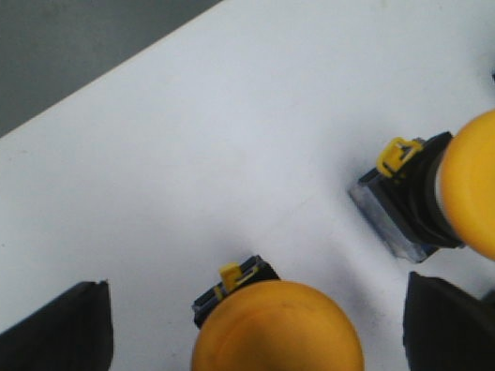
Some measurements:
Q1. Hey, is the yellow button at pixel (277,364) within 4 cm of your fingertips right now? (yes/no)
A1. Yes

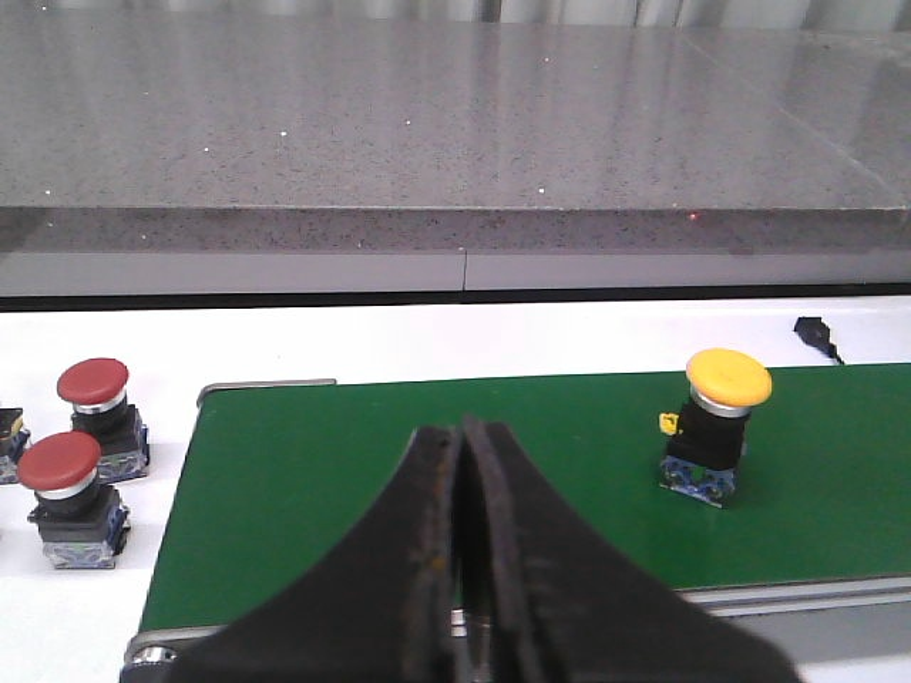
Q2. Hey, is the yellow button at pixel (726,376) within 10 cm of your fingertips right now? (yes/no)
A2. No

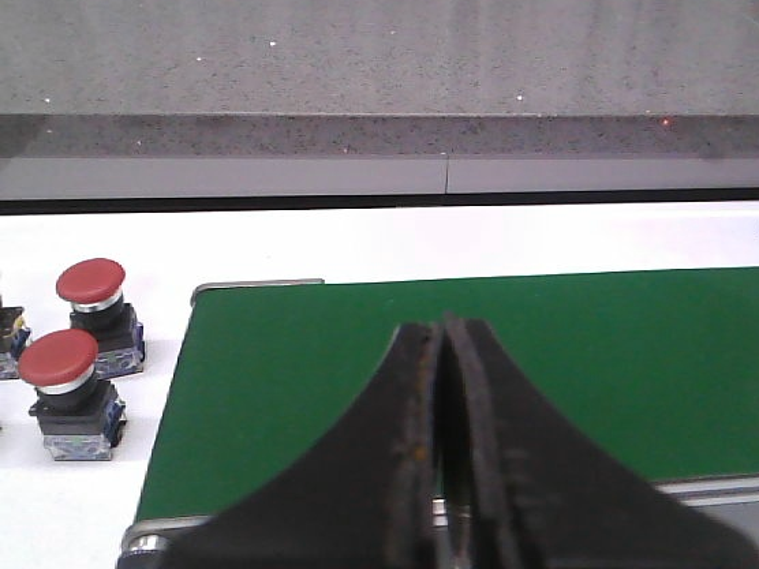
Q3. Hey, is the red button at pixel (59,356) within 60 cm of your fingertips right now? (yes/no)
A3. Yes

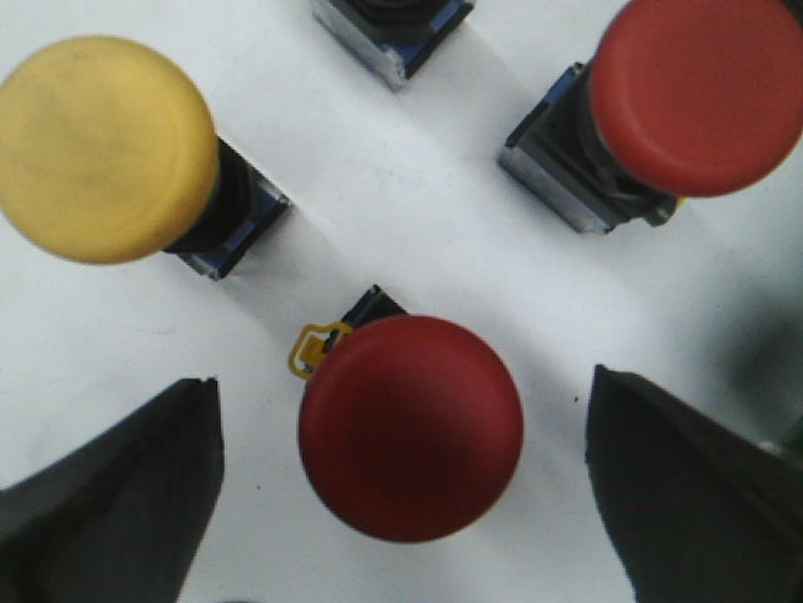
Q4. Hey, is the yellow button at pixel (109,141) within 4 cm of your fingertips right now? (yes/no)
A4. No

